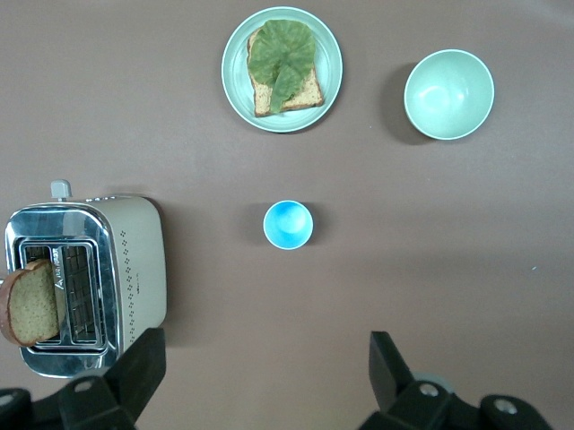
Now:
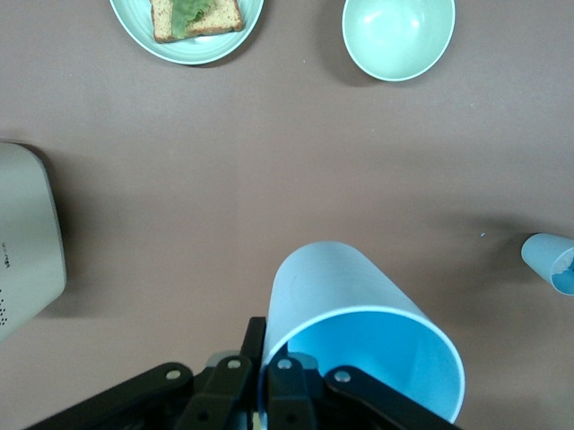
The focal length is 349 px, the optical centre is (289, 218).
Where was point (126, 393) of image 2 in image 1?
on the gripper
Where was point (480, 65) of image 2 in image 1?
[516, 125]
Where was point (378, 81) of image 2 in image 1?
[432, 140]
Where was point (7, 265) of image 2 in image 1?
[138, 292]
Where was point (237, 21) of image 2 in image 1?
[319, 99]
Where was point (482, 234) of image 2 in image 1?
[534, 268]
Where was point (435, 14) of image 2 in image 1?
[477, 88]
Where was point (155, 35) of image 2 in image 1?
[256, 111]
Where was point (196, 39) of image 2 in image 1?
[285, 113]
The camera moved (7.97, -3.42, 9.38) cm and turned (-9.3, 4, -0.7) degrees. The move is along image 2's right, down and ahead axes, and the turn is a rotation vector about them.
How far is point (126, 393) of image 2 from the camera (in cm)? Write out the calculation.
Same point in image 1: it moves with the camera, so can't triangulate
Depth ≈ 10.0 cm
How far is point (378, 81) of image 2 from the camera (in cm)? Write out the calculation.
Same point in image 1: (432, 140)
Lens distortion: small
With the camera's turn undone = (432, 140) rotated by (9.3, -4, 0.7) degrees = (412, 82)
Disparity in x = 412 − 378 = 34 px
Pixels from centre = 412 − 289 = 123 px
Depth = (focal length × move right − pixels from centre × move ahead) ÷ disparity = (349 × 7.97 − 123 × 9.38) ÷ 34 = (2781.53 − 1153.74) ÷ 34 = 1627.79 ÷ 34 = 47.9 cm
